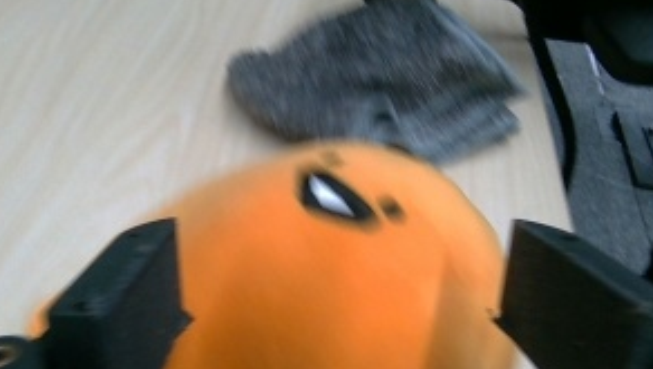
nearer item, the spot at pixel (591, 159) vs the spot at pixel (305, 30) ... the spot at pixel (305, 30)
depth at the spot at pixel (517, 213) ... 27.4 cm
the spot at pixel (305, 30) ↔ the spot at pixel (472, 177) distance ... 13.2 cm
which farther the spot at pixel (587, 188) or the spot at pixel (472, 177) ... the spot at pixel (587, 188)
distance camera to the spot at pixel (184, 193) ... 26.3 cm
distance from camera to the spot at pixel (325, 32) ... 29.3 cm
